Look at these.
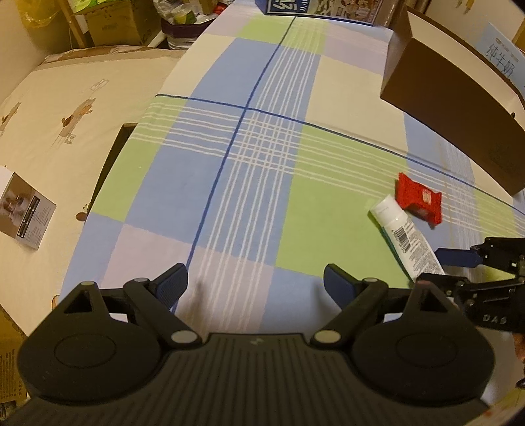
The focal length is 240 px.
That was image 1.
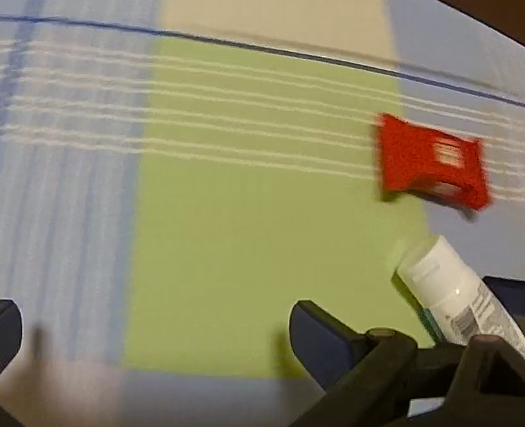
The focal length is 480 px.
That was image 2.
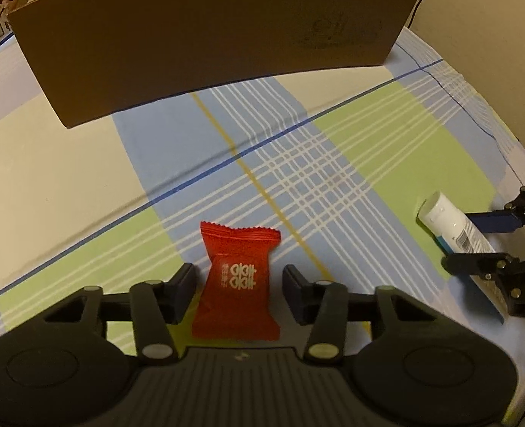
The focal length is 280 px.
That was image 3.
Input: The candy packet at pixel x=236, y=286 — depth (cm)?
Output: 14.9 centimetres
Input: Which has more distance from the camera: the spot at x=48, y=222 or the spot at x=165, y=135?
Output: the spot at x=165, y=135
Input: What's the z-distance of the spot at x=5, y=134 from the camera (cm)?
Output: 17.7 centimetres
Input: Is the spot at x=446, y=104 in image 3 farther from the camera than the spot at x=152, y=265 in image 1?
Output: yes
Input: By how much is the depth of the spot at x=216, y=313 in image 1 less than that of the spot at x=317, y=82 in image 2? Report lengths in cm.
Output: 6.9 centimetres
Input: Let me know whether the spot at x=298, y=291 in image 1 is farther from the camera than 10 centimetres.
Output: yes
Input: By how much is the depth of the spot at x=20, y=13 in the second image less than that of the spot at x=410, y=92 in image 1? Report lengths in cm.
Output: 4.6 centimetres
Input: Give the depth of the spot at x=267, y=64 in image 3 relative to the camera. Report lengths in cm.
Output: 22.5 centimetres
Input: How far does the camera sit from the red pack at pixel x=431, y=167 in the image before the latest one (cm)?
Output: 23.5 centimetres
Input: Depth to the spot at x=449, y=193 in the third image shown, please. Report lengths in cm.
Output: 22.4 centimetres
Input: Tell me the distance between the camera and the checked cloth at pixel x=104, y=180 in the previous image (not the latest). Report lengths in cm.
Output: 20.7 centimetres
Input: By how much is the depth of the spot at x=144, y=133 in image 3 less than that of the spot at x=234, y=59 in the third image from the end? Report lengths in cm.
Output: 11.9 centimetres
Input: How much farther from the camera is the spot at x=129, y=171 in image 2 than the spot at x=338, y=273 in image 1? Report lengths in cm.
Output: 8.8 centimetres
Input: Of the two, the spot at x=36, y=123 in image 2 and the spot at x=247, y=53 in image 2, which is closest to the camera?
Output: the spot at x=36, y=123 in image 2
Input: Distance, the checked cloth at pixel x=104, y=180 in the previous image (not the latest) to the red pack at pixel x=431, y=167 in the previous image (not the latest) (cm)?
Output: 16.0 centimetres
